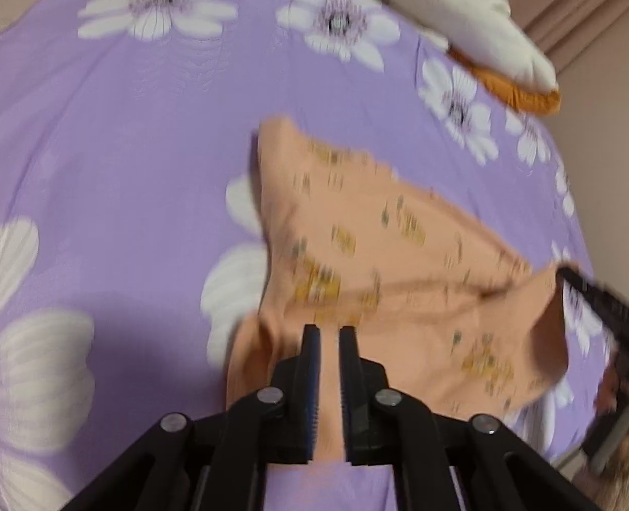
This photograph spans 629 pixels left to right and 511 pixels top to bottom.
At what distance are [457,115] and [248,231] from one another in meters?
0.553

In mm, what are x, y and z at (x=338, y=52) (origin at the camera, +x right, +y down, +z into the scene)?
(35, -337, 440)

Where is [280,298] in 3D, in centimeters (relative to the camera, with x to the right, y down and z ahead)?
(-2.1, 2.6, 18.9)

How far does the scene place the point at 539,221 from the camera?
550 mm

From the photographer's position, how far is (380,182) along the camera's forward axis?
28.7 cm

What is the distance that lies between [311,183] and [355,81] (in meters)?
0.263

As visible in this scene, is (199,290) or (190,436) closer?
(190,436)

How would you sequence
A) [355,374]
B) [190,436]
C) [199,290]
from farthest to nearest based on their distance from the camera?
[199,290] > [355,374] > [190,436]

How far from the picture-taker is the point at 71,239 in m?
0.153

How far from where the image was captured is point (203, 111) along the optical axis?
0.823ft

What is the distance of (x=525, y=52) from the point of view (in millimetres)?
511

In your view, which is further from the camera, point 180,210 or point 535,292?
point 535,292

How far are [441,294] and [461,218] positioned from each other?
4.28 inches

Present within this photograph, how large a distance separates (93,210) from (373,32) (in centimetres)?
56.7

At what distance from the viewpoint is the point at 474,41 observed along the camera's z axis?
0.533 metres

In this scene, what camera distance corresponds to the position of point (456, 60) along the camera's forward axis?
0.619 metres

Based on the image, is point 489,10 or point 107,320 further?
point 489,10

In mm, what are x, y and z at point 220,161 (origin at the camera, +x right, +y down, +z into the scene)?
(-76, -75, 236)

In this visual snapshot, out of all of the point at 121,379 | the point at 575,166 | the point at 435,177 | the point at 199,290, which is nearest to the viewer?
the point at 121,379

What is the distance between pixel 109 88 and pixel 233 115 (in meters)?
0.127

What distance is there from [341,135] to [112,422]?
0.330 m

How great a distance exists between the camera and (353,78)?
416 millimetres

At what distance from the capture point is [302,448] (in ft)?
0.221
